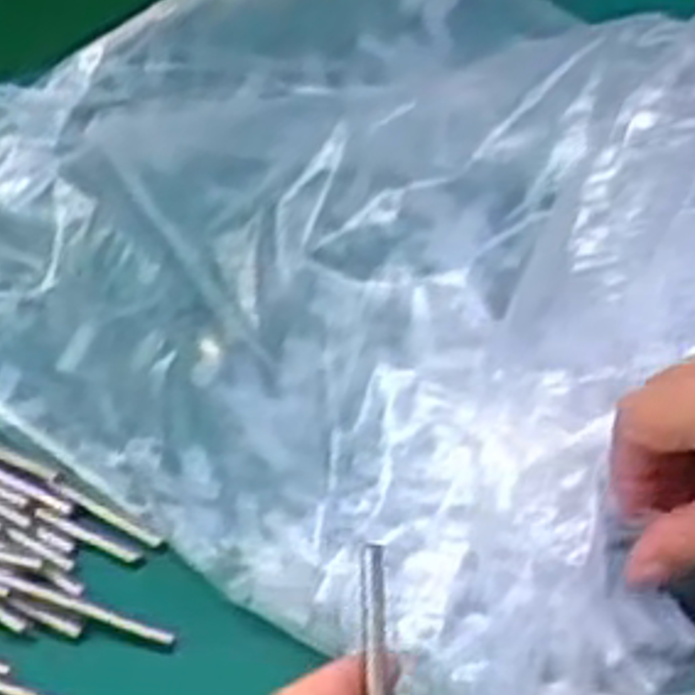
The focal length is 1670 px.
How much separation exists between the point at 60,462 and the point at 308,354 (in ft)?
0.33

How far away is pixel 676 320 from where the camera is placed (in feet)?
1.97

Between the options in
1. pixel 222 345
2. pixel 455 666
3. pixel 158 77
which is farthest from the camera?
pixel 158 77

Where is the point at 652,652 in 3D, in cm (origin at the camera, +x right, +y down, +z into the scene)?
(10.0, 10.0, 54.2)

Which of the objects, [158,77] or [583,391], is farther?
[158,77]

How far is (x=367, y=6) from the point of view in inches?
29.43

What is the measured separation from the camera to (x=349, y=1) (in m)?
0.75

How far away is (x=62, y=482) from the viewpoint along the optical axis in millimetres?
603

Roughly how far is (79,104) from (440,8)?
16.2 cm

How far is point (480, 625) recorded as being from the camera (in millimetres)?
534

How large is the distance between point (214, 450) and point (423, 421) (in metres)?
0.08

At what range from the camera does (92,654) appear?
0.56 m

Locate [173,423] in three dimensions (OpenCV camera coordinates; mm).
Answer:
(-63, 28, 603)

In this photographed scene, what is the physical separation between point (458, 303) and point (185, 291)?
0.11 metres

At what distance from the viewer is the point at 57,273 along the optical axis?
66.1 centimetres

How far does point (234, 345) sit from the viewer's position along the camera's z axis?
2.064 feet

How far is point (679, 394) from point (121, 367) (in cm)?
22.3

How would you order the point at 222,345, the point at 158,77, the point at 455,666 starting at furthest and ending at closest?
the point at 158,77 > the point at 222,345 > the point at 455,666

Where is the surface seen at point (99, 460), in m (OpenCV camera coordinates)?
(-0.091, 0.041, 0.607)

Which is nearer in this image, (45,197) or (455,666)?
(455,666)

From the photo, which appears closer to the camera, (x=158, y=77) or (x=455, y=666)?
(x=455, y=666)

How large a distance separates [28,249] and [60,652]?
0.599ft

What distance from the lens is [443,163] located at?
0.66 meters
